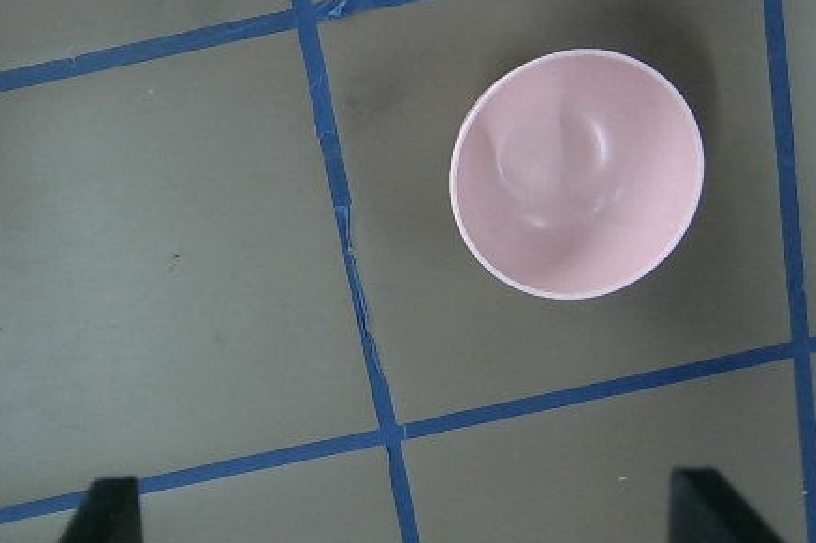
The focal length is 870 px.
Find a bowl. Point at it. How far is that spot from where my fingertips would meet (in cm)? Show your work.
Where the fingertips would meet: at (399, 493), depth ≈ 16.0 cm
Bowl: at (579, 160), depth ≈ 45.3 cm
Ahead = object depth − fingertip depth = 45.3 − 16.0 = 29.3 cm
Right of the fingertips ≈ 11.6 cm
Down from the fingertips ≈ -6.9 cm
Distance = √(ahead² + right² + down²) = √(29.3² + 11.6² + (-6.9)²) = 32.3 cm
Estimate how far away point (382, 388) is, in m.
0.48
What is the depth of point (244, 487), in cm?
49.5
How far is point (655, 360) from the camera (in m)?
0.49
